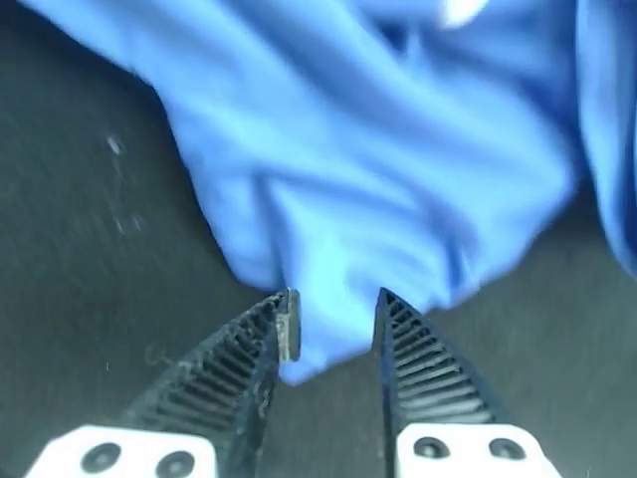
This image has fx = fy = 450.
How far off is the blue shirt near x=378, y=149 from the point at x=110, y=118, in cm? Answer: 10.8
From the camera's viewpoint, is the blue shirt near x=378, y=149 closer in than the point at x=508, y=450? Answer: no
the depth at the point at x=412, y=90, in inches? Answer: 6.3
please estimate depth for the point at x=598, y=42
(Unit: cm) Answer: 16.6
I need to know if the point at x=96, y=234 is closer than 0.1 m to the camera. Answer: no
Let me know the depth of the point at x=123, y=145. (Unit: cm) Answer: 18.5
